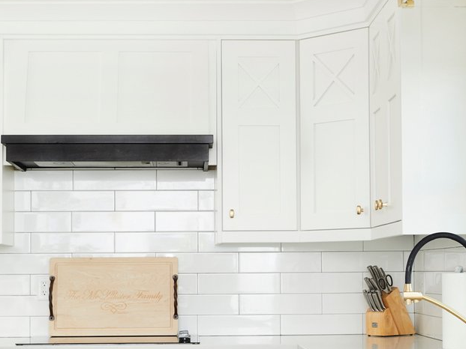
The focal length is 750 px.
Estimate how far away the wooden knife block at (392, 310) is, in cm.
367.0
